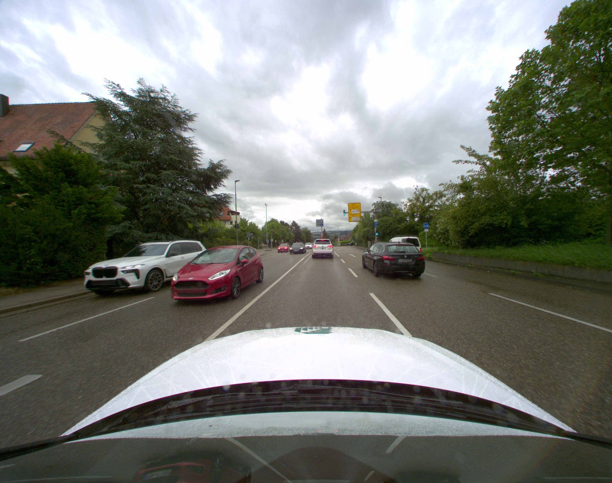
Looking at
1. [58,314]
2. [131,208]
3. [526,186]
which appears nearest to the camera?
[58,314]

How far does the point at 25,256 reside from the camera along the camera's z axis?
7873mm

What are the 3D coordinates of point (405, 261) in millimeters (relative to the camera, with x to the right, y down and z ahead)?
(3441, 771, 8313)

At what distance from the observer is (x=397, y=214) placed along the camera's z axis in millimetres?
34989

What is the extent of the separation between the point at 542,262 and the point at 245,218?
62.9m

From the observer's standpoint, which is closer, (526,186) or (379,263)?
(379,263)

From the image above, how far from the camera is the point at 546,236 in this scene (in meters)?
11.1

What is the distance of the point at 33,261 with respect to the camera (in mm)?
8171

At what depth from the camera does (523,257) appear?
32.7 ft

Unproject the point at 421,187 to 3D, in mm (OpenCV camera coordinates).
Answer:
(15775, -7397, 32448)

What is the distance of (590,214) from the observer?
11.4 meters

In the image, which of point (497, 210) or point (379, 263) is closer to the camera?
point (379, 263)

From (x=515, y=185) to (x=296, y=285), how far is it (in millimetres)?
11892

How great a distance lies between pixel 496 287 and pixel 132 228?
22221 mm

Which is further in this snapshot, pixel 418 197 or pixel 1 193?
pixel 418 197

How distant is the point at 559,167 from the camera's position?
11644 millimetres

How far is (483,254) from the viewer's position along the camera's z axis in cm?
1244

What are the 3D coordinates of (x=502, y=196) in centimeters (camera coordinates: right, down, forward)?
(984, -222, 1175)

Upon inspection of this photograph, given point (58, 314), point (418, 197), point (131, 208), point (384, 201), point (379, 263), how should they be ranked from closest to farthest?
point (58, 314) → point (379, 263) → point (131, 208) → point (418, 197) → point (384, 201)

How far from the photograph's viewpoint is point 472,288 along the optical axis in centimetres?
723

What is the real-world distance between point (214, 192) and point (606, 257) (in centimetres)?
2722

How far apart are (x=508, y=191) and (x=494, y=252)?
3.02 meters

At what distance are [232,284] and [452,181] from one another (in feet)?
44.9
